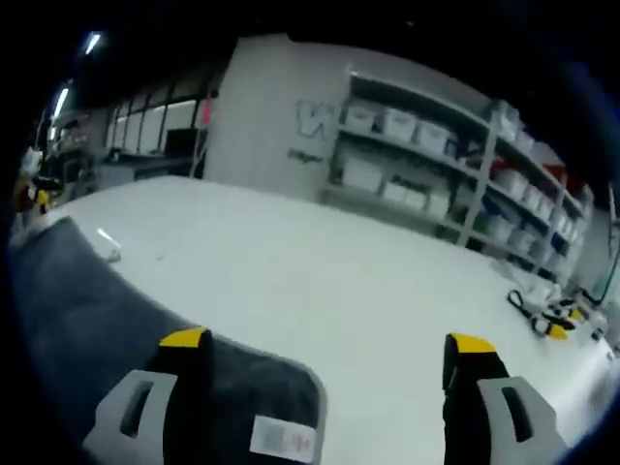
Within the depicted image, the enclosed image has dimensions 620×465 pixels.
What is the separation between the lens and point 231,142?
2.316m

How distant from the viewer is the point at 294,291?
10.84 inches

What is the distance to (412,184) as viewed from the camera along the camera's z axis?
7.257ft

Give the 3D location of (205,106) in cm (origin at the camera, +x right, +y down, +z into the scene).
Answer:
(-147.0, -172.9, 190.9)

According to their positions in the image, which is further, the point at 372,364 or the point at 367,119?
the point at 367,119

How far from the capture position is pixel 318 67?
1887 mm

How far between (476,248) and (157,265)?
2861mm

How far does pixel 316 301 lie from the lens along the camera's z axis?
26.4 cm

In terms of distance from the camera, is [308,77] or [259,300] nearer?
[259,300]

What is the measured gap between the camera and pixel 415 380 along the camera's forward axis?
165 mm

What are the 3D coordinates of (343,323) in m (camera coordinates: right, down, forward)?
(0.027, 0.099, 0.236)

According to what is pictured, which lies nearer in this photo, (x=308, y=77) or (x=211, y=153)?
(x=308, y=77)

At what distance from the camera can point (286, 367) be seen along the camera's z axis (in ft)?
0.527

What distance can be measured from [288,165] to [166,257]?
2326 millimetres

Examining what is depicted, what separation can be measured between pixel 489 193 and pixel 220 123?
372.8 cm

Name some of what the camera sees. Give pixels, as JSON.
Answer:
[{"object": "white label", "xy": [283, 438]}]

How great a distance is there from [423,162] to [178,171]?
3.011 m

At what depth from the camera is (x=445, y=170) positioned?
2081 mm
